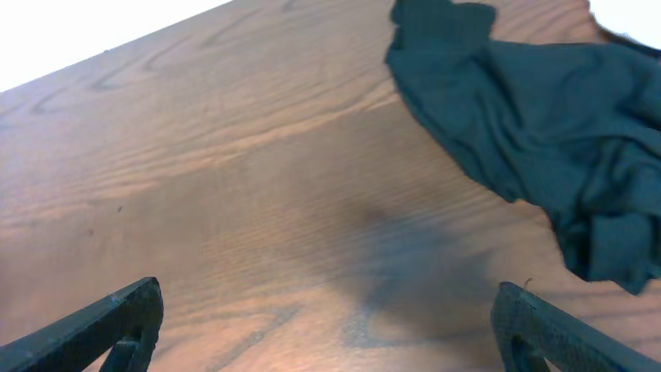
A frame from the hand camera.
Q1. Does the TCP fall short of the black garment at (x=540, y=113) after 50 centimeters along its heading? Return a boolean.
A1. False

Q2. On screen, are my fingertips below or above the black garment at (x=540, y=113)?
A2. Below.

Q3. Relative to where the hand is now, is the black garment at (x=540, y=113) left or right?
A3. Right.

